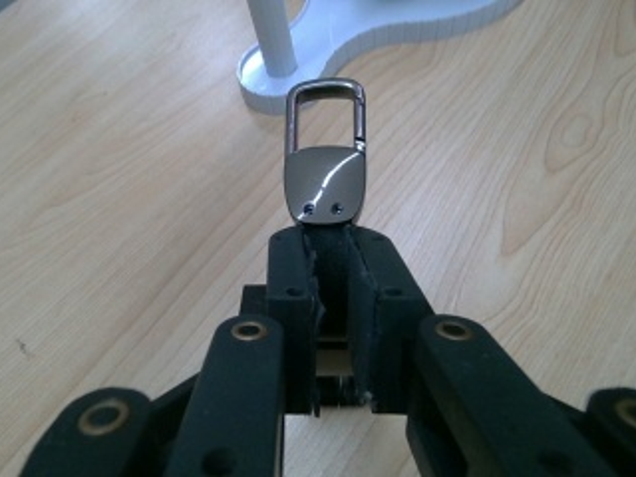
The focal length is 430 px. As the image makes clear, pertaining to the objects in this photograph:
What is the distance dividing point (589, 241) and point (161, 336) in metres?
0.208

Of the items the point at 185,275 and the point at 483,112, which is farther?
the point at 483,112

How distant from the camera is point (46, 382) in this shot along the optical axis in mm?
201

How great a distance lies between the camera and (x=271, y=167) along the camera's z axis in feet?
0.824

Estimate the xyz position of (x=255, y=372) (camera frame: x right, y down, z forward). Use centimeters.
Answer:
(-0.9, 2.0, 6.3)

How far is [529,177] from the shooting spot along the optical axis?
23.1 centimetres

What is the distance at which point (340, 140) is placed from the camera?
0.843 ft

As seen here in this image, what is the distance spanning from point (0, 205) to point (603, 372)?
337 millimetres

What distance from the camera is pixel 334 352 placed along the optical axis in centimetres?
10.4

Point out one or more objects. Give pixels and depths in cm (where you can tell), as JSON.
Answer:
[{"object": "white stand", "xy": [297, 60], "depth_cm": 27.7}, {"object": "metal key-ring clasp", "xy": [326, 159]}]

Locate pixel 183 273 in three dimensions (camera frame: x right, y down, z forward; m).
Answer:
(-0.071, 0.018, 0.223)

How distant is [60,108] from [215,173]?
0.147 meters

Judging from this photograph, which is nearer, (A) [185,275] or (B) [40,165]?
(A) [185,275]

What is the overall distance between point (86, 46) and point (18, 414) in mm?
281

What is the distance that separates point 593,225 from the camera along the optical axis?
0.701 ft

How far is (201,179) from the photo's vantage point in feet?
0.829

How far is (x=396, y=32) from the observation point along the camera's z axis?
0.287m

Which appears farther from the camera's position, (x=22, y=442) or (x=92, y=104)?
(x=92, y=104)
